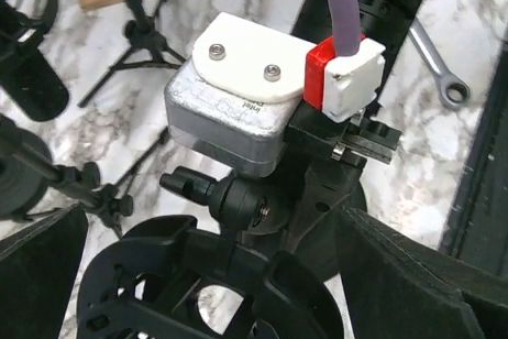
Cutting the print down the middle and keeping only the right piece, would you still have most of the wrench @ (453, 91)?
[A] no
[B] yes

[B] yes

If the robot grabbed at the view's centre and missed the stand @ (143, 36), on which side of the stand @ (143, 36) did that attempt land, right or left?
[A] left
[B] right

[B] right

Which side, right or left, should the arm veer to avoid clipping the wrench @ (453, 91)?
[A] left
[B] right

[A] left

